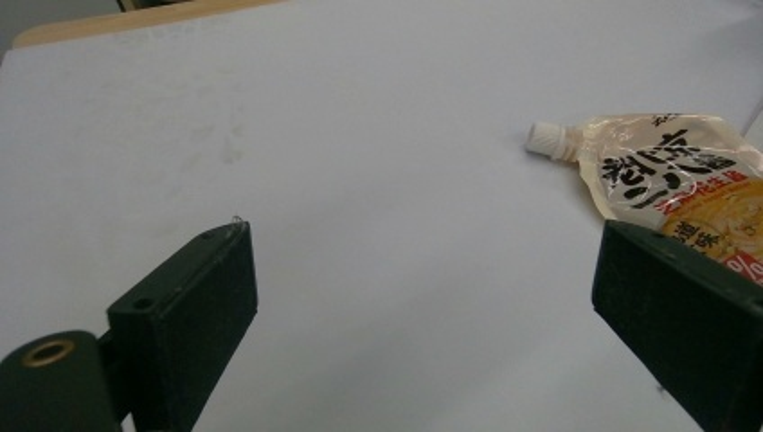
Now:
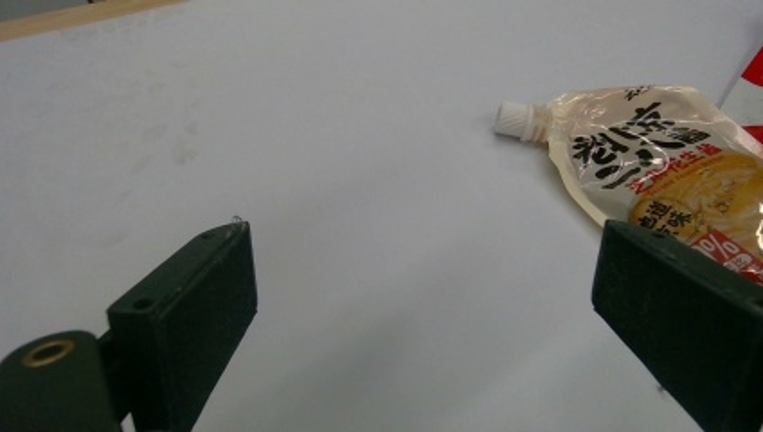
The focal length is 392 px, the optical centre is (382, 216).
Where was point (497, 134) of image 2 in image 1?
[528, 151]
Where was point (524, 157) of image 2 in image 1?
[555, 175]
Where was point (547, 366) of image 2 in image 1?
[579, 371]
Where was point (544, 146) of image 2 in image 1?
[575, 165]
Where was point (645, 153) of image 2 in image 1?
[672, 177]
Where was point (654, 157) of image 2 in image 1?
[681, 181]
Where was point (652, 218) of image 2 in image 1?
[680, 238]
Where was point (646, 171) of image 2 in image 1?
[674, 194]
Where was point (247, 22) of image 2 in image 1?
[289, 34]
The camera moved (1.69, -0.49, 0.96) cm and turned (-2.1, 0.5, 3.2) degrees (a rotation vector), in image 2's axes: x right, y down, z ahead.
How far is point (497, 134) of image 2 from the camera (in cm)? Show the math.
Match in image 1: (528, 151)
Lens distortion: small
With the camera's turn undone = (528, 151) rotated by (2.1, -0.5, -3.2) degrees = (521, 128)
Parallax in x = 521 − 497 = 24 px
Pixels from centre = 521 − 382 = 139 px
Depth = (focal length × move right − pixels from centre × move ahead) ÷ parallax = (392 × 1.69 − 139 × 0.96) ÷ 24 = (662.48 − 133.44) ÷ 24 = 529.04 ÷ 24 = 22.0 cm
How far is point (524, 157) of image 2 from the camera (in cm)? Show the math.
Match in image 1: (555, 175)
Lens distortion: small
With the camera's turn undone = (555, 175) rotated by (2.1, -0.5, -3.2) degrees = (549, 151)
Parallax in x = 549 − 524 = 25 px
Pixels from centre = 549 − 382 = 167 px
Depth = (focal length × move right − pixels from centre × move ahead) ÷ parallax = (392 × 1.69 − 167 × 0.96) ÷ 25 = (662.48 − 160.32) ÷ 25 = 502.16 ÷ 25 = 20.1 cm
